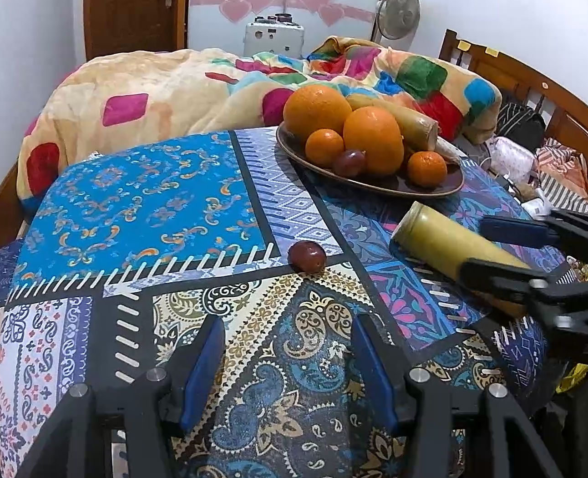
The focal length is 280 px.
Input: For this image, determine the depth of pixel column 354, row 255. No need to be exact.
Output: roughly 0.18m
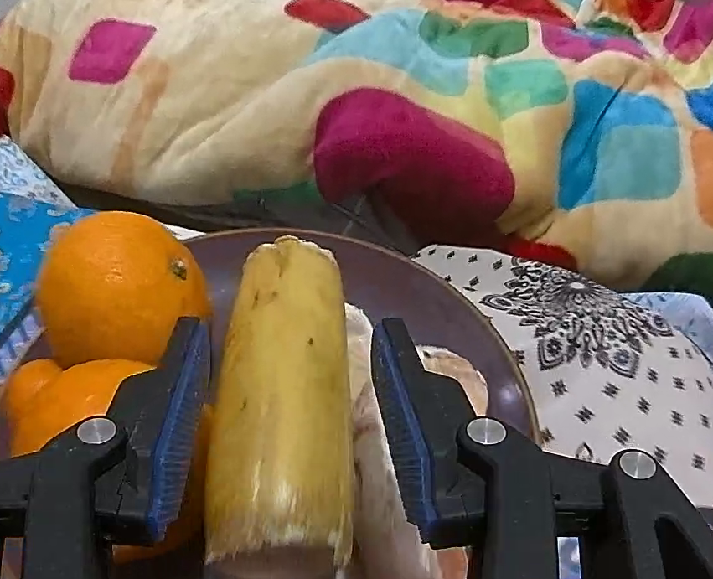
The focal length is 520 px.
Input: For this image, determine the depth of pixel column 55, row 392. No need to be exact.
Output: roughly 0.12m
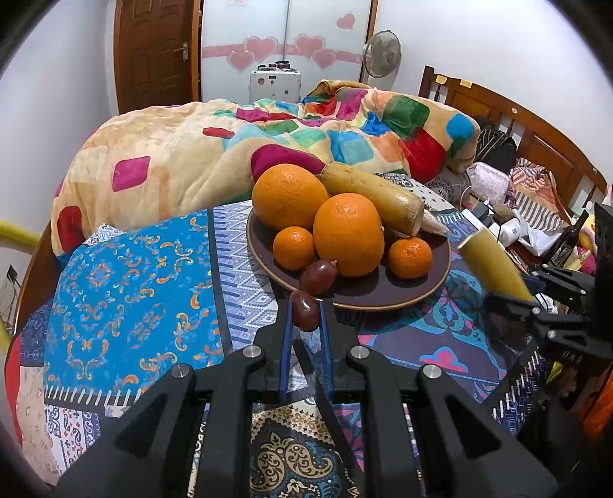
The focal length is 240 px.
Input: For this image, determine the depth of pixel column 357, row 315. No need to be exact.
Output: roughly 0.17m
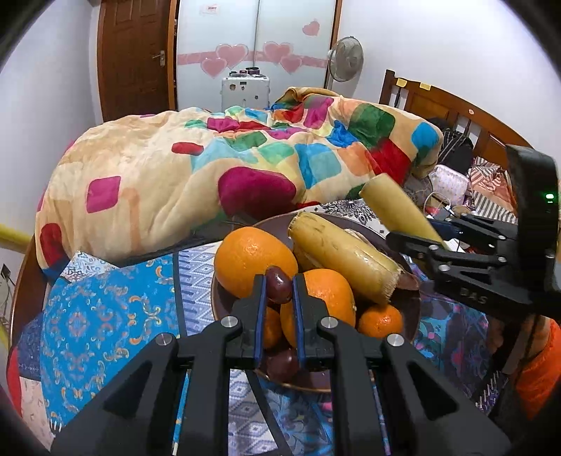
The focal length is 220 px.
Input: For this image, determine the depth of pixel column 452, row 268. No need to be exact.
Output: roughly 0.11m
